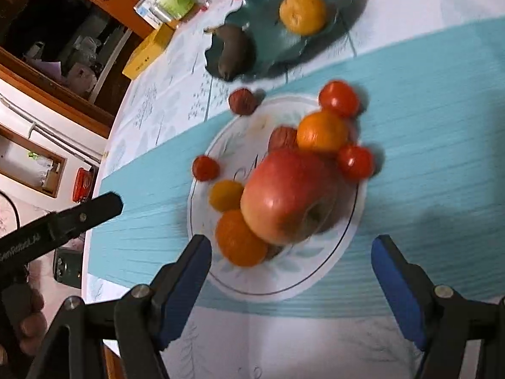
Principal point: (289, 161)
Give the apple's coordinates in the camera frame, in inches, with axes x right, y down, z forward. (0.0, 0.7, 5.9)
